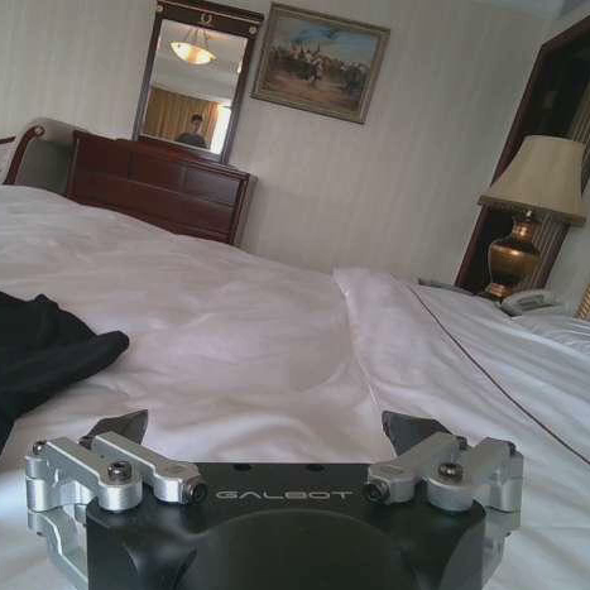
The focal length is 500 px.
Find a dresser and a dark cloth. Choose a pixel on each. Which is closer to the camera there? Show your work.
Dresser: pixel (180, 192), depth ≈ 314.2 cm
Dark cloth: pixel (188, 138), depth ≈ 350.4 cm
Depths: 314.2 < 350.4
Closer: dresser
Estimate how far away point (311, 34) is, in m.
3.27
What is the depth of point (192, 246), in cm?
138.5
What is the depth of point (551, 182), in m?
2.03
